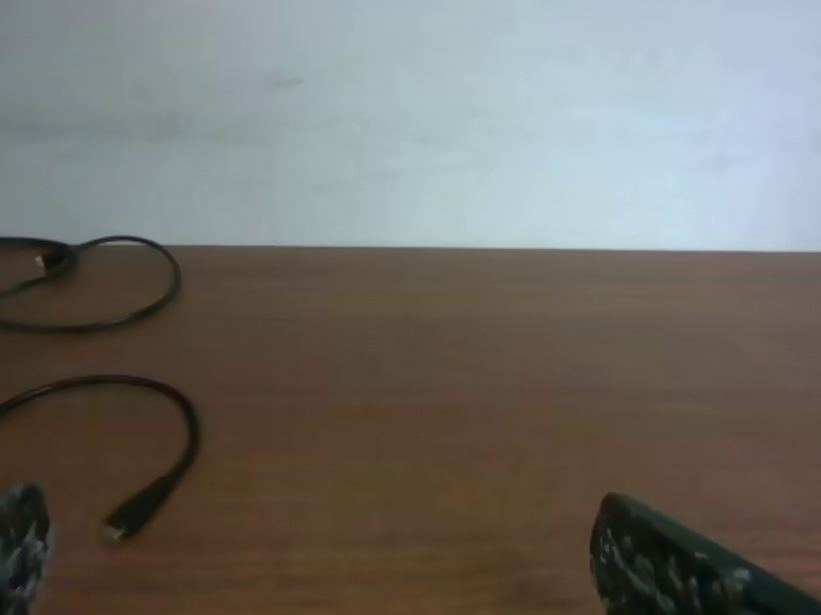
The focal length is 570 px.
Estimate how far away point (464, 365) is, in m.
0.44
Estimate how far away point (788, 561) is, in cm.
28.7
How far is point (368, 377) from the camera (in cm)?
42.1
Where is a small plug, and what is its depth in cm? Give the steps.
Position in the image: (126, 519)
Edge pixels: (108, 539), (167, 479)
Apparent size = sqrt((167 - 108)**2 + (539 - 479)**2) = 84 px
Physical size ~ 4.4 cm
Distance = focal length * physical size / apparent size = 570 * 4.4 / 84 = 29.9 cm
